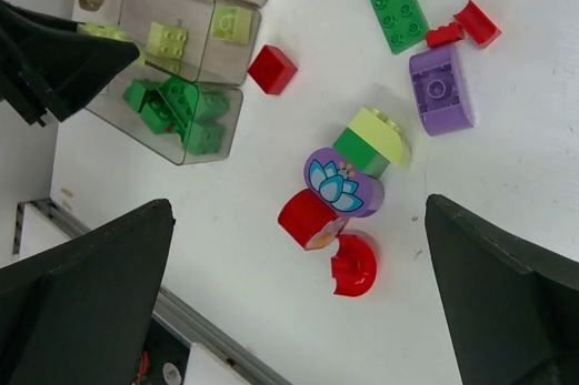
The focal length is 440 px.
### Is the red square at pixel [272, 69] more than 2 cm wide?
yes

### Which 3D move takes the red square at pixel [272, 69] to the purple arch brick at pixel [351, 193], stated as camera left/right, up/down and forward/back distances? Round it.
6 cm to the right; 10 cm down; 5 cm back

